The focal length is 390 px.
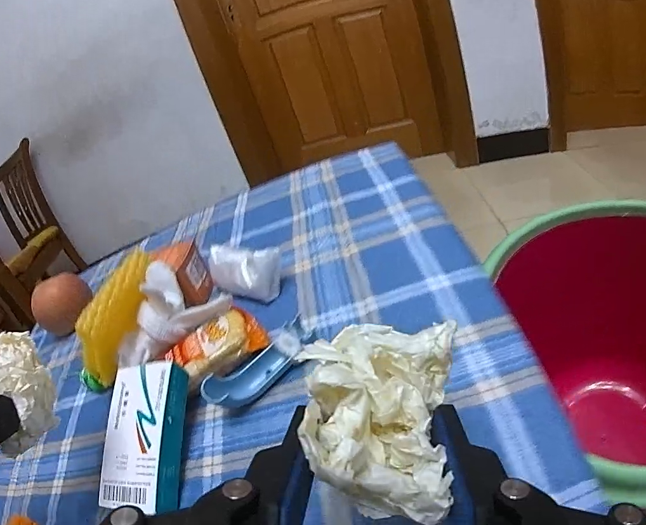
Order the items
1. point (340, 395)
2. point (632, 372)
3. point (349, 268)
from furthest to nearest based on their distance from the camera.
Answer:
point (632, 372) → point (349, 268) → point (340, 395)

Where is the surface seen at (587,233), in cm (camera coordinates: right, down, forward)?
(23.0, -3.4, 28.6)

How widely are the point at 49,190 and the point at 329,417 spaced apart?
211.5 centimetres

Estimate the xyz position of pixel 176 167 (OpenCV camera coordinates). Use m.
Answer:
(-0.652, -0.433, 1.615)

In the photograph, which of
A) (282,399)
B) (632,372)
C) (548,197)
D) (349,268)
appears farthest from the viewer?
(548,197)

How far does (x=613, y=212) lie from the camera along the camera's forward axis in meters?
0.267

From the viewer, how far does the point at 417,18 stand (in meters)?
1.408

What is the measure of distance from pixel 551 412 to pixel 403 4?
171.8 cm

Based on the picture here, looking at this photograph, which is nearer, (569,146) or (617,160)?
(617,160)

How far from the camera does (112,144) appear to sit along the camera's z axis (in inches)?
60.11

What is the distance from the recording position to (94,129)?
1475mm

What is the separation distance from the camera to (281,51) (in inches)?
60.58

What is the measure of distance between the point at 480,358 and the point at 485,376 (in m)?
0.011

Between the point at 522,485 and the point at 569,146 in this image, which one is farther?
the point at 569,146

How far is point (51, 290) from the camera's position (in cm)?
35.5

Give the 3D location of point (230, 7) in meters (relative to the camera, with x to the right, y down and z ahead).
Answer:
(-0.438, -1.128, 1.413)

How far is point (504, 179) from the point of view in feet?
4.625

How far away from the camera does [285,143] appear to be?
179.0 centimetres

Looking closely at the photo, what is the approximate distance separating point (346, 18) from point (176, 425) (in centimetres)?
169.9

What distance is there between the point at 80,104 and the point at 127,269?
167.8 cm

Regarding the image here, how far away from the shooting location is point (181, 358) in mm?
233

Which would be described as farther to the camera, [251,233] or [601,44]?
[601,44]

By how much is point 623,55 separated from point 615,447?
203.7 centimetres
